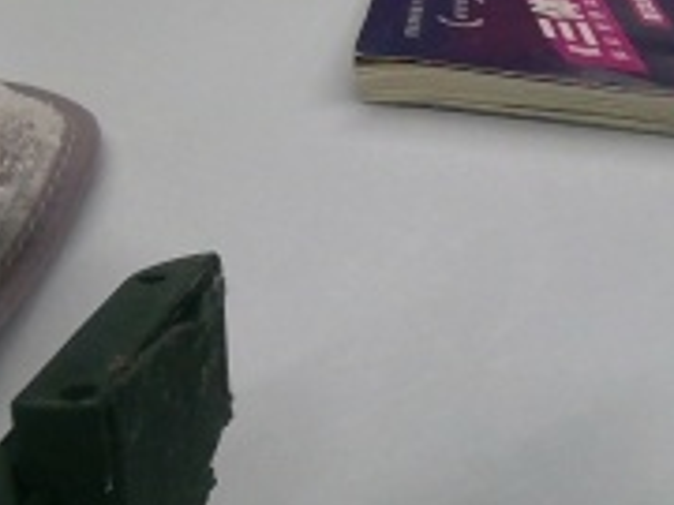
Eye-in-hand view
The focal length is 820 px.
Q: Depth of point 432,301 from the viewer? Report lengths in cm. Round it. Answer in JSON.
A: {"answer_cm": 18}
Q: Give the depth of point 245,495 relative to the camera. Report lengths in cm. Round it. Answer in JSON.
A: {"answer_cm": 14}
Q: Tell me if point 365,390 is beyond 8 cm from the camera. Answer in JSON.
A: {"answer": true}
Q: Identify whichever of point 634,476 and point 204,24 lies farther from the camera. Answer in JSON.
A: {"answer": "point 204,24"}
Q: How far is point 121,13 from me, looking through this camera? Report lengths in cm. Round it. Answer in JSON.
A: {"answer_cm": 27}
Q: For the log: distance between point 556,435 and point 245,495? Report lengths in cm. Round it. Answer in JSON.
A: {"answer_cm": 6}
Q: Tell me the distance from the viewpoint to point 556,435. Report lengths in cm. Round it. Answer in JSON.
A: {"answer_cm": 15}
